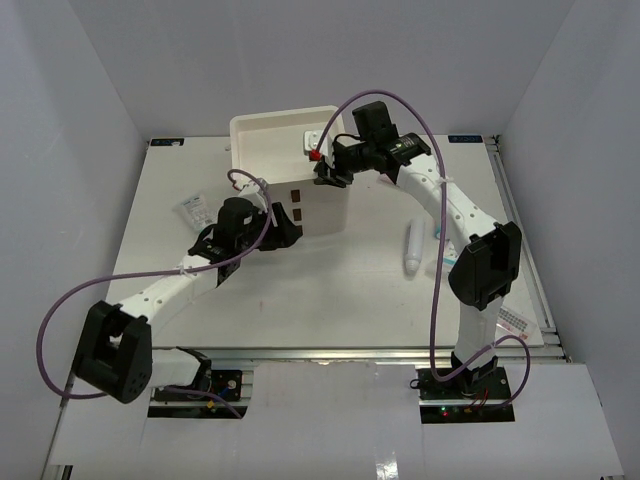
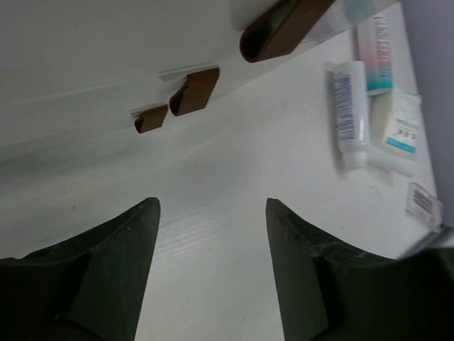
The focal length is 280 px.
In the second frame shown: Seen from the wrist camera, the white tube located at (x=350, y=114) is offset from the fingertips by 7.4in to the right.
